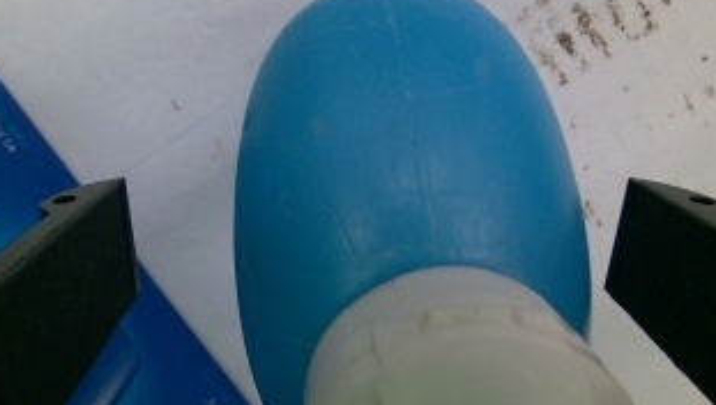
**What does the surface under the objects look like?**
It is a whitish surface with some dark specks and smudges on it.

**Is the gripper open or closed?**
The gripper is open, with its two jaws spread wide apart.

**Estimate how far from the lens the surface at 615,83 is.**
231 millimeters

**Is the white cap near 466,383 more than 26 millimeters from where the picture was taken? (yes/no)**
Yes

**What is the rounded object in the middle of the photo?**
It looks like a blue plastic bottle with a whitish cap.

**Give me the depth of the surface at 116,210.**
89 millimeters

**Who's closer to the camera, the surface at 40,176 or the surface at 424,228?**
The surface at 424,228

